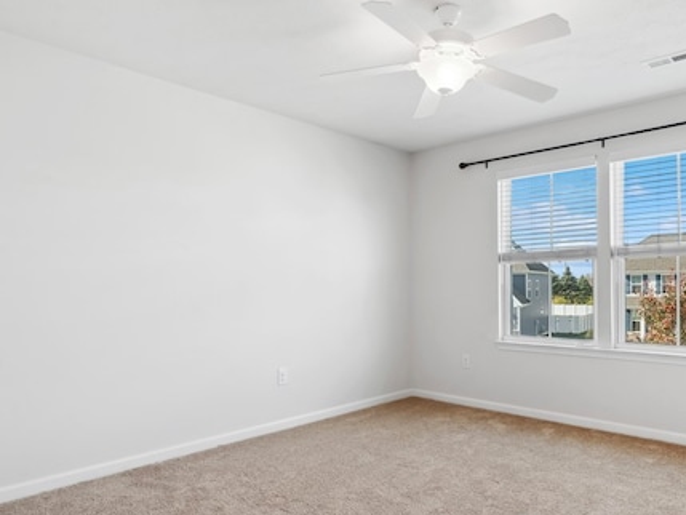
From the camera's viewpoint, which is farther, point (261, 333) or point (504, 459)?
point (261, 333)

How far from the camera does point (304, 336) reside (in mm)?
4346

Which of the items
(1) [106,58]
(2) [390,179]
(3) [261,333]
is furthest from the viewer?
(2) [390,179]

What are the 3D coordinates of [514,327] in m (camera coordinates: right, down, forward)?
(1.48, 0.60, 4.52)

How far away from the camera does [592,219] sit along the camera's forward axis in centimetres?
399

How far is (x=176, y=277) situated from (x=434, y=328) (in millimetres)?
2417

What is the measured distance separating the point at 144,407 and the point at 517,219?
10.3ft

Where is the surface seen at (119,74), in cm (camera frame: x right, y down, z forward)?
(-130, -108, 344)

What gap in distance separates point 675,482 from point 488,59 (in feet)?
8.49

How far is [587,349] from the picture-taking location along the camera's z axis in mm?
3923

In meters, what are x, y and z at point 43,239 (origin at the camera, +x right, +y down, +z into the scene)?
(-1.58, -0.09, 3.13)

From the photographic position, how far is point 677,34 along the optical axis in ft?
8.77

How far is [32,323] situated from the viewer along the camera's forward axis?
10.1 feet

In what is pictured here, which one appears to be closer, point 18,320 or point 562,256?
point 18,320

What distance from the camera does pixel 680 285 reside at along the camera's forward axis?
3.52m

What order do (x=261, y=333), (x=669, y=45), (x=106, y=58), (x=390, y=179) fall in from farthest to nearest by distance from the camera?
(x=390, y=179)
(x=261, y=333)
(x=106, y=58)
(x=669, y=45)

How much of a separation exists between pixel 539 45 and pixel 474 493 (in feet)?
7.93

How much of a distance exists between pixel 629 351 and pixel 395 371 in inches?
83.5

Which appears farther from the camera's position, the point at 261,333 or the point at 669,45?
the point at 261,333

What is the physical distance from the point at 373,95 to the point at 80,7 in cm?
174

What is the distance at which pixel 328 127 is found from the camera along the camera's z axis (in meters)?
4.52

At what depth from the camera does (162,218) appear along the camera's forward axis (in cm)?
360

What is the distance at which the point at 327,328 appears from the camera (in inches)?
177
